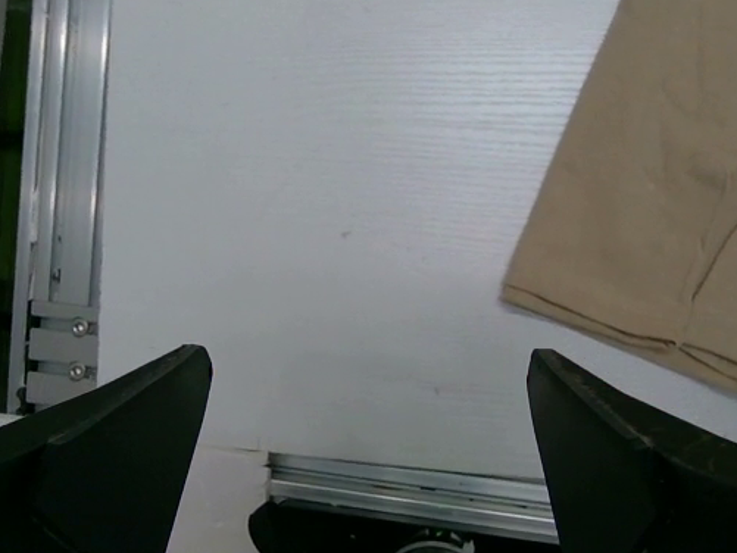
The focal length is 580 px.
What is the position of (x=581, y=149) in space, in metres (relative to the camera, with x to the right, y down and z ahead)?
(0.117, -0.070, 0.315)

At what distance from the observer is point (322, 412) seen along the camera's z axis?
13.47 inches

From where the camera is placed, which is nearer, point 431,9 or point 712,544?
point 712,544

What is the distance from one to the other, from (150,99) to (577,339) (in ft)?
0.953

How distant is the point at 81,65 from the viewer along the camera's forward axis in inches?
15.02

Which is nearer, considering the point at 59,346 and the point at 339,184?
the point at 339,184

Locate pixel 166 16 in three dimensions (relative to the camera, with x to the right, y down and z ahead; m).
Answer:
(-0.122, -0.157, 0.356)

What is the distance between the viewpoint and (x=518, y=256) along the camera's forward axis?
321 millimetres

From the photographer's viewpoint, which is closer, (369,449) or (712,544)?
(712,544)

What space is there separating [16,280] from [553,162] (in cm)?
36.1

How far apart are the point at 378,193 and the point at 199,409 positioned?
0.694 feet

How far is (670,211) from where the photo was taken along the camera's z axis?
0.307 meters

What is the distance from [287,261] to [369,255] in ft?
0.163

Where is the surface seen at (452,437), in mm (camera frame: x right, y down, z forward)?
(49, 93, 329)

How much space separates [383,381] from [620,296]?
0.141 m

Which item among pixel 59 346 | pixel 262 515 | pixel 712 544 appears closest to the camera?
pixel 712 544

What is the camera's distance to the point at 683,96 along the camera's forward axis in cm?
30.6

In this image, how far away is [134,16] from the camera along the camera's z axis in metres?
0.360

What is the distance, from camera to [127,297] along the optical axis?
1.190ft

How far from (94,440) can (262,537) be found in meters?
0.280

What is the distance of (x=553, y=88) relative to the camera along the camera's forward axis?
0.318 metres

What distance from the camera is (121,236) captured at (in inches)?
14.30

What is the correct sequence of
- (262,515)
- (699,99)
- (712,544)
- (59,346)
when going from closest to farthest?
1. (712,544)
2. (699,99)
3. (262,515)
4. (59,346)
